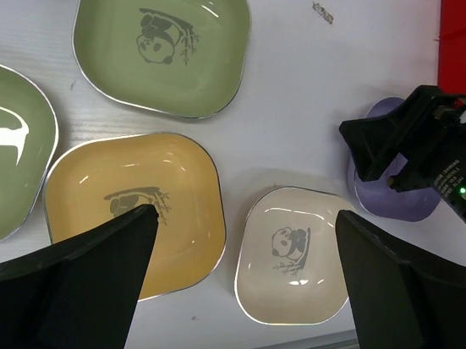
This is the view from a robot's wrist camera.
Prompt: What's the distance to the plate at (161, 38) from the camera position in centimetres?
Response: 31.4 centimeters

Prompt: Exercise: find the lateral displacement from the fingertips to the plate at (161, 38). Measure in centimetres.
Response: 8.8 centimeters to the left

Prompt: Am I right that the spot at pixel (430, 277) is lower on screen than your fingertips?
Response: yes

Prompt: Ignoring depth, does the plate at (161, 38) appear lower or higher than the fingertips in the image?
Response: higher

